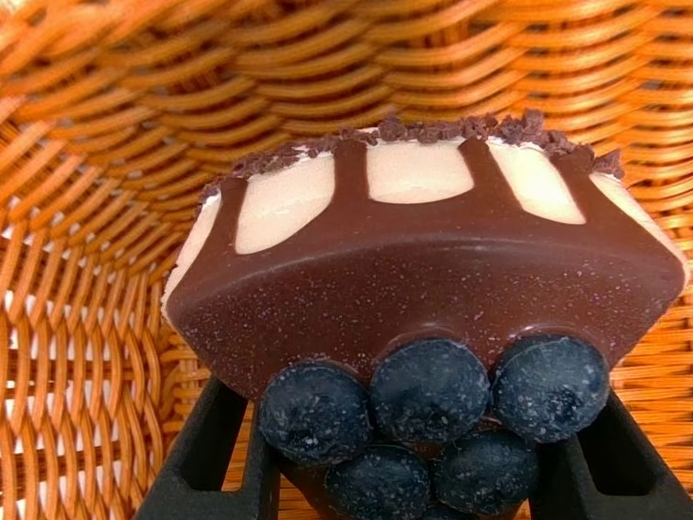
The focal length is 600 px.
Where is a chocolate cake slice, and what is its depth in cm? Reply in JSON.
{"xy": [429, 271], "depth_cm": 7.2}
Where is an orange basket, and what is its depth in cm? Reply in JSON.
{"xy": [22, 135], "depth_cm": 12.5}
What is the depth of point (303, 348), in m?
0.080
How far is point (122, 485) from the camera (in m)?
0.165
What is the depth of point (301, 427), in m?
0.080
